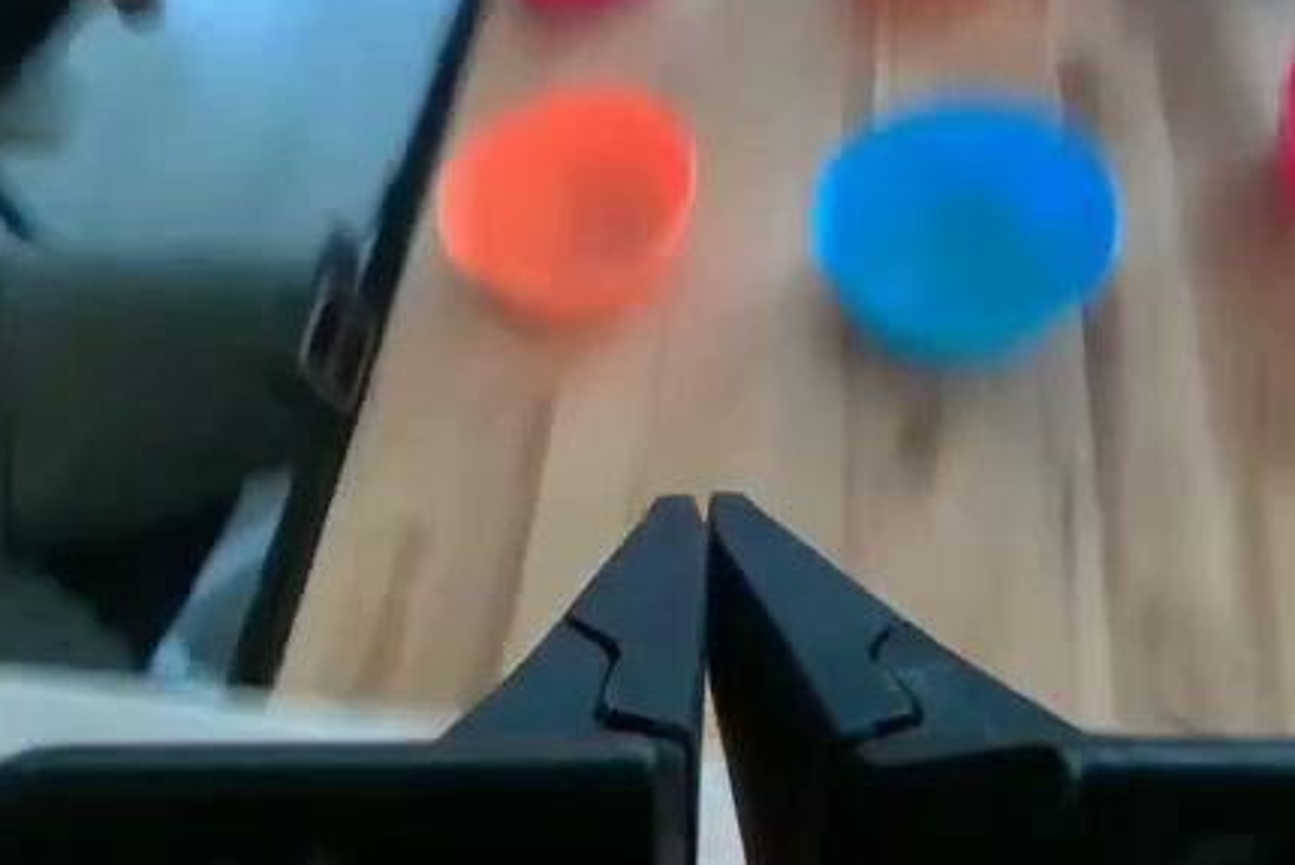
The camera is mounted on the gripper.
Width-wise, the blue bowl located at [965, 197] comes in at 4.8 inches.
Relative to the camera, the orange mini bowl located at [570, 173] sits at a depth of 19.2 inches.
